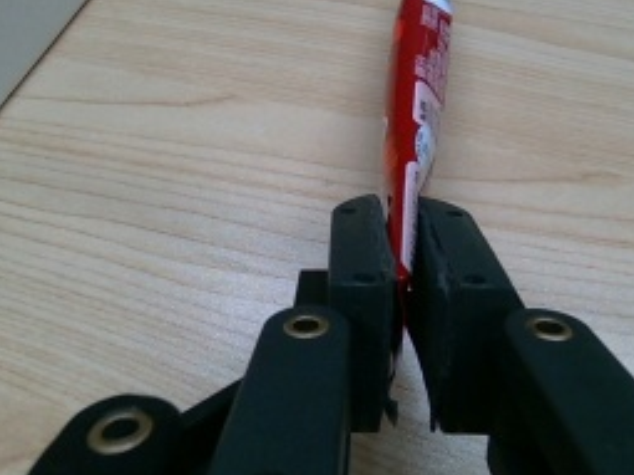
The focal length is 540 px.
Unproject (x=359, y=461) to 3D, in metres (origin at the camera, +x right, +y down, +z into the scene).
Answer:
(0.009, 0.045, 0.110)

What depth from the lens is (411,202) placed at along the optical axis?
0.096 m

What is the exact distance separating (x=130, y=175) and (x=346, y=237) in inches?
3.17

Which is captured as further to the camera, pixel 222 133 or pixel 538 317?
pixel 222 133

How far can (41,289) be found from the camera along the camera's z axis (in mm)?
130

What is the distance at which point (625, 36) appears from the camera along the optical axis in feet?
0.593

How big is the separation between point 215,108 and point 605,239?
0.115 meters

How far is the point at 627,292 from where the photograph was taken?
0.423 feet

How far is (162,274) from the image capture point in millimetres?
132

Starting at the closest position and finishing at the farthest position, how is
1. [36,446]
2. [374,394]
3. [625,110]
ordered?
[374,394] → [36,446] → [625,110]

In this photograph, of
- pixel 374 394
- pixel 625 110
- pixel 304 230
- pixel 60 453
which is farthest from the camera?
pixel 625 110

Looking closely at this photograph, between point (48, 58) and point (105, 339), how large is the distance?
0.099 metres

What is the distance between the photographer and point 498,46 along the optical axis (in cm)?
17.7

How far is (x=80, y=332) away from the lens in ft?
0.408

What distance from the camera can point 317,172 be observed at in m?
0.148

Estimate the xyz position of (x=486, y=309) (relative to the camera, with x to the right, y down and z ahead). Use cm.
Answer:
(2.4, 1.0, 7.5)

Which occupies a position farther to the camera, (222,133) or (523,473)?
(222,133)

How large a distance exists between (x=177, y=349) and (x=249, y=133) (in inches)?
2.56

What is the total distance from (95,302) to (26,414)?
1.04 inches

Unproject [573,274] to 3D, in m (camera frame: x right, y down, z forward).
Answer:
(0.064, 0.009, 0.132)

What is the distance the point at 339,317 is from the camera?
0.074 meters

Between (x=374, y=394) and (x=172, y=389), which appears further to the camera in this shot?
(x=172, y=389)
